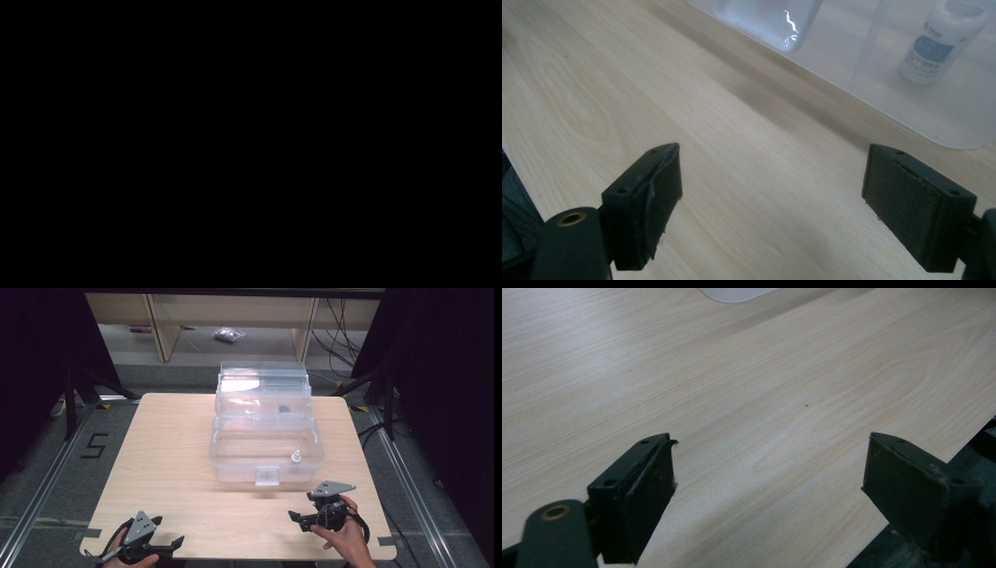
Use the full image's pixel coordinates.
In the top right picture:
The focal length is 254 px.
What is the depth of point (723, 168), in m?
0.174
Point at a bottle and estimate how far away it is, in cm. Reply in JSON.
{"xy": [941, 40], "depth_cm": 15.4}
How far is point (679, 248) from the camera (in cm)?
15.3
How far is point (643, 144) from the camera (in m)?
0.190
